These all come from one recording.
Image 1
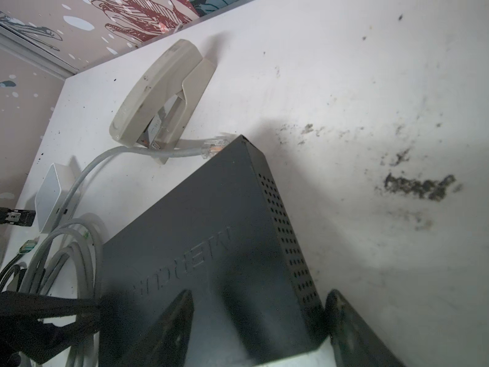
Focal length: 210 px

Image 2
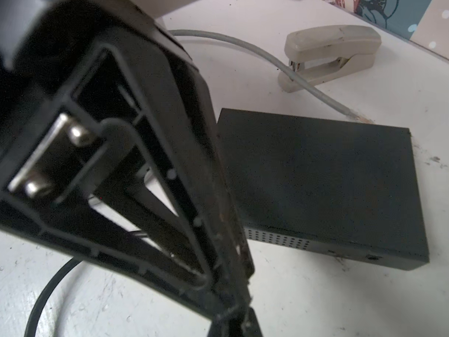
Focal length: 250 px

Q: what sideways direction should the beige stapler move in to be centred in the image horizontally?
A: Left
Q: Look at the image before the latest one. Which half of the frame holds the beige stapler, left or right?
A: Left
